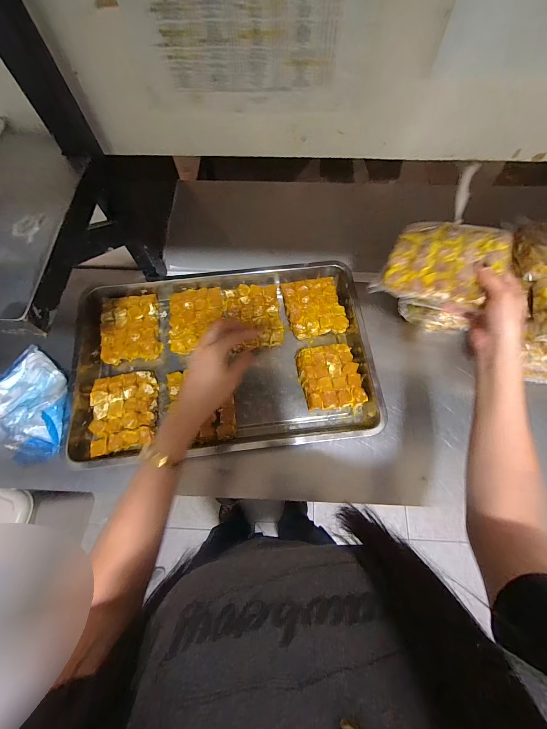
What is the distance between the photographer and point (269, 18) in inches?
12.73

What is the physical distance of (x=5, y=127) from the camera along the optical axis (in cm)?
43.0

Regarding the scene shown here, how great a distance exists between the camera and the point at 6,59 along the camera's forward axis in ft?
1.010

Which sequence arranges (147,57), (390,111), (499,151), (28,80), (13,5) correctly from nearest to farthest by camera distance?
(13,5), (28,80), (147,57), (390,111), (499,151)

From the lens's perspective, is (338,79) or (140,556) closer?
(140,556)

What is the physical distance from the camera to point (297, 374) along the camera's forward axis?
1.978 feet

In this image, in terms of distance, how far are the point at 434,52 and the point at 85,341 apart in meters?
0.705

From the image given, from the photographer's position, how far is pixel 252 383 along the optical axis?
1.944 ft

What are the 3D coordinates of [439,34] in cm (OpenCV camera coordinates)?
(19.1, -37.9, 33.2)

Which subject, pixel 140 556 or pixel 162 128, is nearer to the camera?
pixel 140 556

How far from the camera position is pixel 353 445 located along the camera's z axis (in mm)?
552

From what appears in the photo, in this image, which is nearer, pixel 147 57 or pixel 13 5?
pixel 13 5

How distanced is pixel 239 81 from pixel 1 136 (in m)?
0.360

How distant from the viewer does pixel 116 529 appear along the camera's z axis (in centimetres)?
28.5

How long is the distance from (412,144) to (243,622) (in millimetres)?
616

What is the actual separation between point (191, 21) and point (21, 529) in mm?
1217

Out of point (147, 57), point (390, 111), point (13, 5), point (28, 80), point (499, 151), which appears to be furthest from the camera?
point (499, 151)

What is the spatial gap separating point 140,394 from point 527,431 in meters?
0.592

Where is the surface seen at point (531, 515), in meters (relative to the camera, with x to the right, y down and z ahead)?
(0.275, 0.161, 0.308)

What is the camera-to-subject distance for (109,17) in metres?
0.331

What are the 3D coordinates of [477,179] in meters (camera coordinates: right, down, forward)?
(0.422, -0.383, 0.598)

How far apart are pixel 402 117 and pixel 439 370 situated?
0.453 meters

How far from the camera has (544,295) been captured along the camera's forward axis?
0.481m
